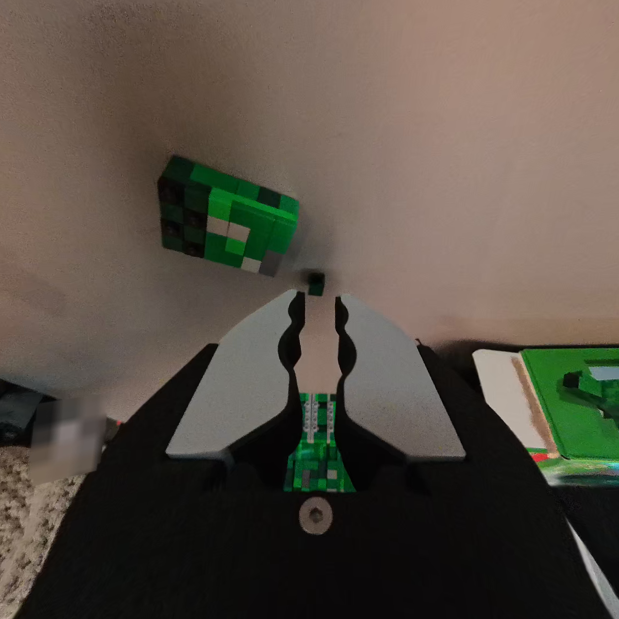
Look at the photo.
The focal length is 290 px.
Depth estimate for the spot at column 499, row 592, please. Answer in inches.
approximately 1.5 inches
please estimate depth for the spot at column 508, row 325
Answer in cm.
approximately 18.8 centimetres
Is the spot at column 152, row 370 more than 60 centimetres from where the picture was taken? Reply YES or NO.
NO
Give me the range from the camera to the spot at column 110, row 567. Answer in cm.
approximately 4.3 centimetres
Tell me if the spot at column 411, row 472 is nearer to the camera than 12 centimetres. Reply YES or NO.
YES
